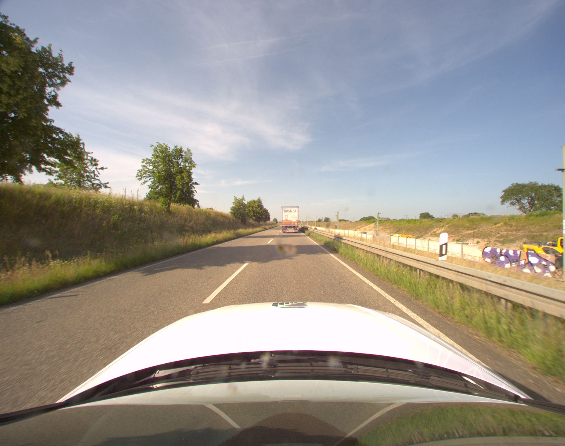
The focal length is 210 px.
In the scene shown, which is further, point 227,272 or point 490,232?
point 490,232

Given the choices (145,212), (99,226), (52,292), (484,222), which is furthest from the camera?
(484,222)

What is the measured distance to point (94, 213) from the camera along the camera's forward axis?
12.2m

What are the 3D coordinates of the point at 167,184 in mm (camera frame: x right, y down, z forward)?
(-11166, -3426, 19897)

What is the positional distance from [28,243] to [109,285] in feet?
18.4

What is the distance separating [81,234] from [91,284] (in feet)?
21.7

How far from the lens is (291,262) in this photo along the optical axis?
8118mm

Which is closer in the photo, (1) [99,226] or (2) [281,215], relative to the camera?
(1) [99,226]

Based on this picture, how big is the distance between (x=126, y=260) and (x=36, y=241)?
3.96 metres

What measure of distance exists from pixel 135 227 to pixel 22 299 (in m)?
10.2

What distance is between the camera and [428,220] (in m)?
67.7

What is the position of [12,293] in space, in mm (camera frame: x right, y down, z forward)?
(-5603, 1441, 4327)

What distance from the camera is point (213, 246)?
47.1 feet

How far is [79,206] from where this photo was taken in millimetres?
12249

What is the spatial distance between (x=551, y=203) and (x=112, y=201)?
101 metres

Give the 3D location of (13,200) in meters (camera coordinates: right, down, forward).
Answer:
(-11.85, -0.91, 9.19)

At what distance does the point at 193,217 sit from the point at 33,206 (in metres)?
15.2

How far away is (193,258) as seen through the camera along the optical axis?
31.1ft

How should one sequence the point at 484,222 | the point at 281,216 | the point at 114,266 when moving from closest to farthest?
the point at 114,266 → the point at 281,216 → the point at 484,222

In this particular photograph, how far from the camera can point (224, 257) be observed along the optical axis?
31.2 ft

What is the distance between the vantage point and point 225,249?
12.6m

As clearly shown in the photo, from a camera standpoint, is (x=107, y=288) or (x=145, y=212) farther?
(x=145, y=212)

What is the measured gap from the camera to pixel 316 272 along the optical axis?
21.5 ft
